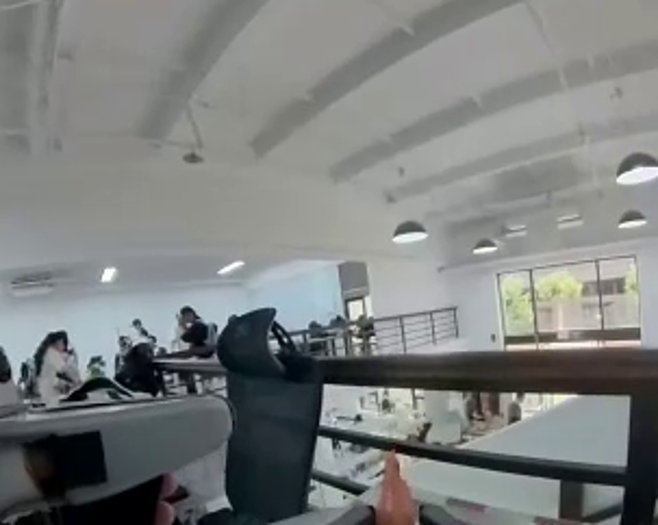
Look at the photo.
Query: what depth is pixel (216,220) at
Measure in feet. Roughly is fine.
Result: 15
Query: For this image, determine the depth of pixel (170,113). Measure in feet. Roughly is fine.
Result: 11
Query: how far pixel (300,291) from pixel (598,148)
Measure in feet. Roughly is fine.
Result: 18
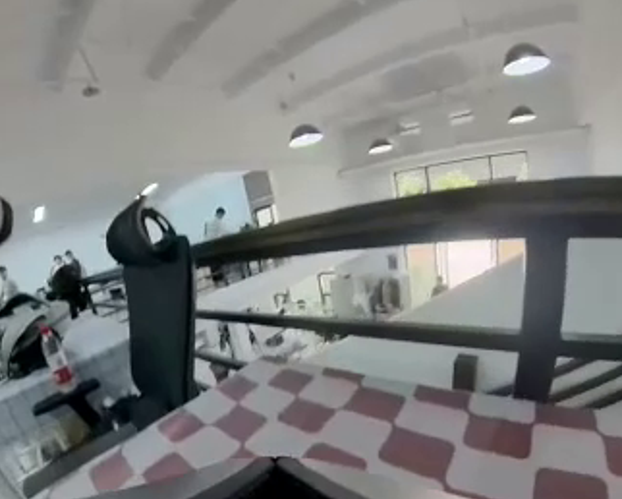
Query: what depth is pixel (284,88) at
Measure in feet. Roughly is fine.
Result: 17
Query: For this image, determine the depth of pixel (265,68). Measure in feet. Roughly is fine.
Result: 15
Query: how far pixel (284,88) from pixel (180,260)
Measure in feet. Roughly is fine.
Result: 18
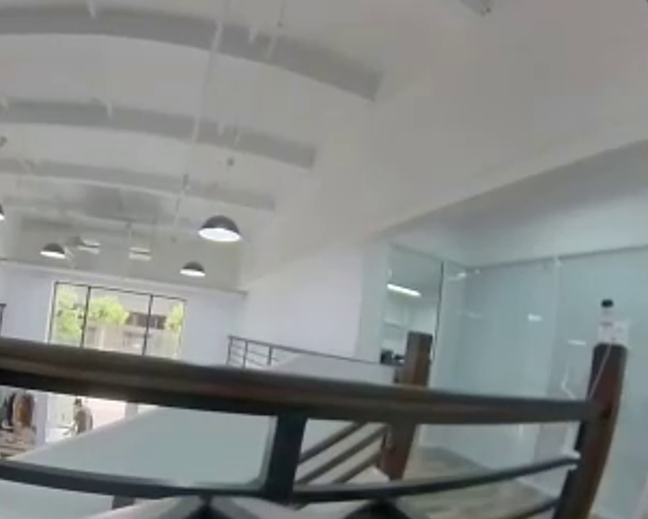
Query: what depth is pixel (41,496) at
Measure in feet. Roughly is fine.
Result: 3
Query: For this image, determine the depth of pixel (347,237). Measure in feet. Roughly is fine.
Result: 13
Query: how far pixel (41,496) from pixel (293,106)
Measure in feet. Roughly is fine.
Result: 14
